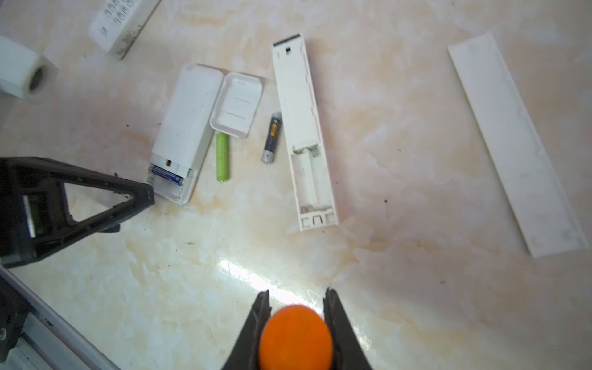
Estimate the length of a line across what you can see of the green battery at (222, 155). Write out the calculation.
Physical size ≈ 4.5 cm
Endpoints: (222, 133), (222, 181)
Size in the image = 181 - 133 = 48 px
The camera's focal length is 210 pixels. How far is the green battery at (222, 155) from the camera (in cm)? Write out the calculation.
Distance from the camera = focal length * physical size / size in the image = 210 * 4.5 / 48 = 19.7 cm
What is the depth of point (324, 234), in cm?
17.3
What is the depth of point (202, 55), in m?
0.229
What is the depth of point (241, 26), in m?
0.219
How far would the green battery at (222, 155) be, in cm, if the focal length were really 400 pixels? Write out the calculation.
Distance from the camera = focal length * physical size / size in the image = 400 * 4.5 / 48 = 37.5 cm
